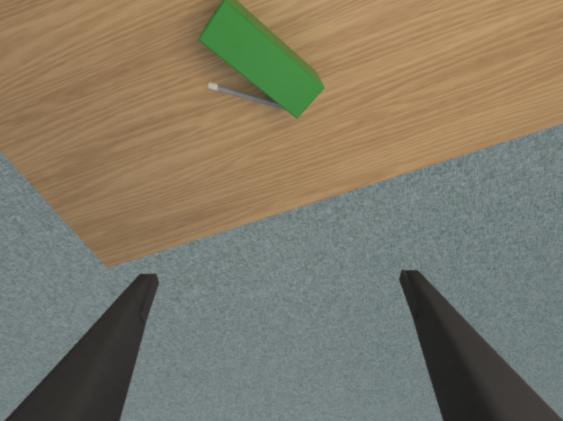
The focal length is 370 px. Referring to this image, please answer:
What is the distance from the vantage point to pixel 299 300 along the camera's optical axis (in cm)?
156.9

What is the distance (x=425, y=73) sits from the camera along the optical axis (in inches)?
15.00

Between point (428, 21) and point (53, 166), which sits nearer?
point (428, 21)

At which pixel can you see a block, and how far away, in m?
[261,57], 0.310 m

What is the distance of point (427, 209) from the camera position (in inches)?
52.09

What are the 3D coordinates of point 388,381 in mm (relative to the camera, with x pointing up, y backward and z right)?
(-946, -2020, 590)

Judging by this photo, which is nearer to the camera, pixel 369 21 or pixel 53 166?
pixel 369 21

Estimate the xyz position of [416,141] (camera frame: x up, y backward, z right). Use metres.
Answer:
(0.081, -0.427, 0.158)

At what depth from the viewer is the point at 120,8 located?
0.328 metres

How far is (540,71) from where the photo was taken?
1.274 feet

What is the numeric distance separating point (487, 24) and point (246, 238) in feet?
3.537

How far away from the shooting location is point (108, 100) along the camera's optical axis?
1.231 ft

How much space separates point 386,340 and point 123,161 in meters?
1.690

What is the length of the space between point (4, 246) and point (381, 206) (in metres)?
1.341

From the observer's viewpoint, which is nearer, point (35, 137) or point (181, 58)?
point (181, 58)

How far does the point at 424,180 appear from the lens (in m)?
1.248

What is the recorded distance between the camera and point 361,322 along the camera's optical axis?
1.692 m

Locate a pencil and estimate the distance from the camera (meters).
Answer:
(244,94), 0.374 meters

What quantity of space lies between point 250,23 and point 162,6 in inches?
3.76
